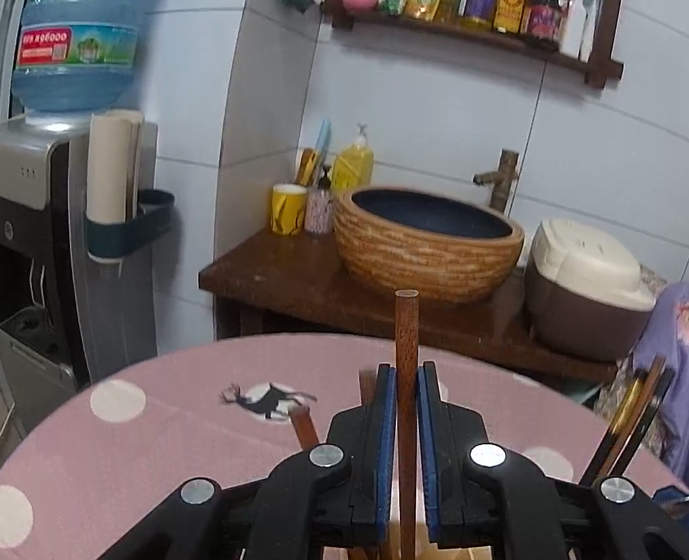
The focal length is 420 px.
The z-distance from the camera to pixel (141, 22) is 610 millimetres.
Given the pink dotted tablecloth located at (148, 446) and pixel (543, 43), the farther one from the lens is pixel (543, 43).
Of pixel (155, 350) and pixel (667, 299), the camera is closer to pixel (667, 299).
